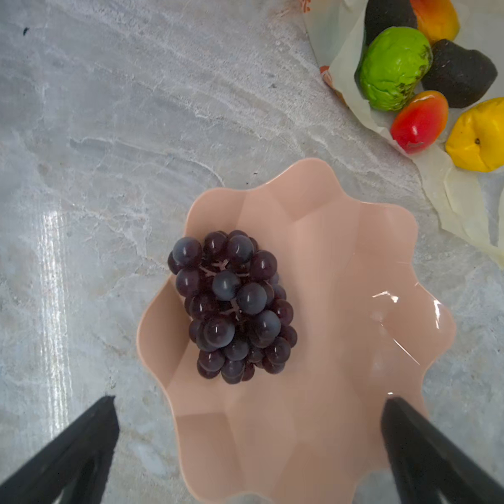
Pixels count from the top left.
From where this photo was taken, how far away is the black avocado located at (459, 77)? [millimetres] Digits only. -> 328
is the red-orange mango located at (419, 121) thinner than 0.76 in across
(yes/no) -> no
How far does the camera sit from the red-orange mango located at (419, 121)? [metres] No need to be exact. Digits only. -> 0.30
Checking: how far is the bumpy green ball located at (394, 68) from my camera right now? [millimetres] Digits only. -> 288
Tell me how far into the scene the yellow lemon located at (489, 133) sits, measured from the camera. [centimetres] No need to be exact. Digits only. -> 31
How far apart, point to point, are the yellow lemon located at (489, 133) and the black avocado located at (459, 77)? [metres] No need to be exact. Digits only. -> 0.07
